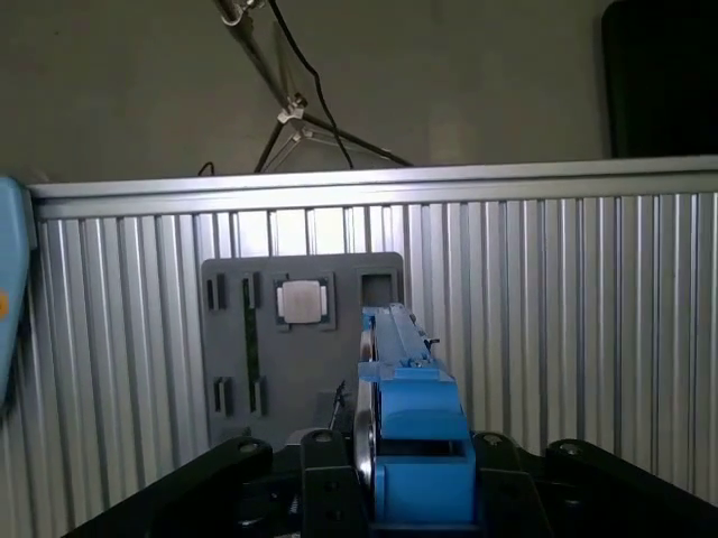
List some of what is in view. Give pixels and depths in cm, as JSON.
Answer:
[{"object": "grey fixture plate", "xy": [297, 337], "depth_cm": 45.4}]

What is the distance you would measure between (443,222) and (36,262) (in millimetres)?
429

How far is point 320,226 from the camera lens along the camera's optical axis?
455mm

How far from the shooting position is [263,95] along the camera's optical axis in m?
1.231

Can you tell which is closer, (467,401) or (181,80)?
(467,401)

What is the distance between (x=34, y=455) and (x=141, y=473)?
11.8 centimetres

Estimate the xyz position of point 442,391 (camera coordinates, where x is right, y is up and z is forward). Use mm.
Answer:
(20, -29, 107)

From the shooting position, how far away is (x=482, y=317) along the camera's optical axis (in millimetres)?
460

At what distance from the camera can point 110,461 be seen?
18.52 inches

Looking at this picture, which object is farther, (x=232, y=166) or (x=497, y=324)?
(x=232, y=166)

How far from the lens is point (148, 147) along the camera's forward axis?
4.063 ft

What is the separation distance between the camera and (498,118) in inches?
47.69

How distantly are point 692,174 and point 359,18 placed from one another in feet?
3.353

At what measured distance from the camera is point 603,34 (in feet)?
3.890

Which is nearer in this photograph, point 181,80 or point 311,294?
point 311,294

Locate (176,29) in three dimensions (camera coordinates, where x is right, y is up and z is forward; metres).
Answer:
(-0.519, 0.680, 1.222)

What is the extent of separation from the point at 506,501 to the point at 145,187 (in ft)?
1.529

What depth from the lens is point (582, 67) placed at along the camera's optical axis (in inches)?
47.59
